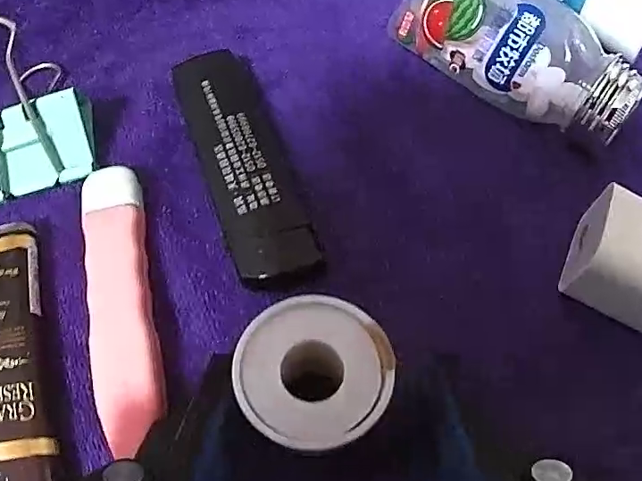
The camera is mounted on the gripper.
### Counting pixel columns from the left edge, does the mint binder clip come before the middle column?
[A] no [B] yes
B

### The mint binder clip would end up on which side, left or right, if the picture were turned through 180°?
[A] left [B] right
B

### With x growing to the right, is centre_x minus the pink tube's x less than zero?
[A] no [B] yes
A

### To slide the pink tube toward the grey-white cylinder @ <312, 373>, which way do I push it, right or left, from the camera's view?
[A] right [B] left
A

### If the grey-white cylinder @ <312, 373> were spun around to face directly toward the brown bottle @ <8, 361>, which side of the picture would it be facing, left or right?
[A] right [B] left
B

